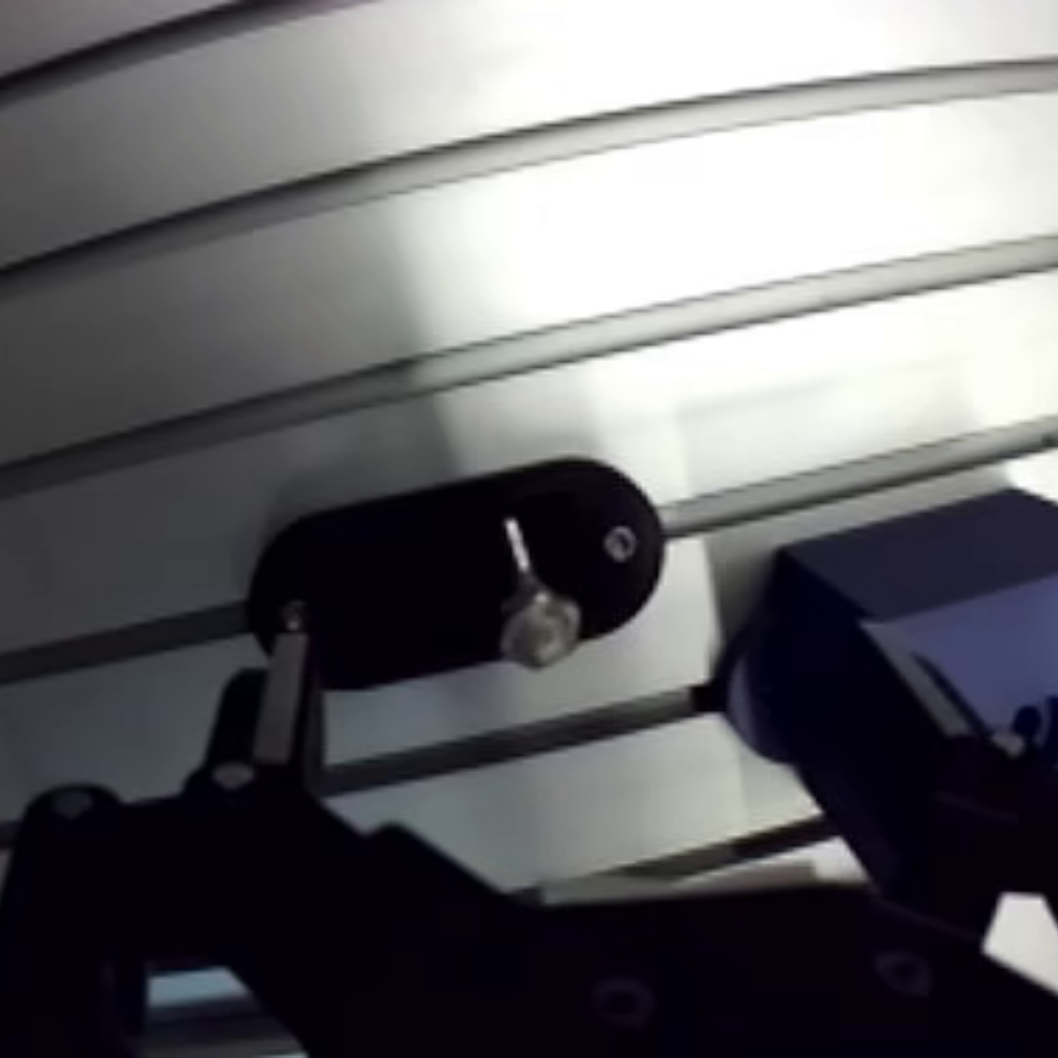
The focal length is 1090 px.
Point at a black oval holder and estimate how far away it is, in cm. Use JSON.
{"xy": [389, 597], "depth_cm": 26.1}
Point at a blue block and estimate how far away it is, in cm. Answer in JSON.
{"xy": [966, 634], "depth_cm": 20.2}
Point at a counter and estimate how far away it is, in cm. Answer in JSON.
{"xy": [52, 367], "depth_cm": 26.3}
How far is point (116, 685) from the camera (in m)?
0.28
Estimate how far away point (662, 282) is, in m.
0.26
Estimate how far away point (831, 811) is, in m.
0.26
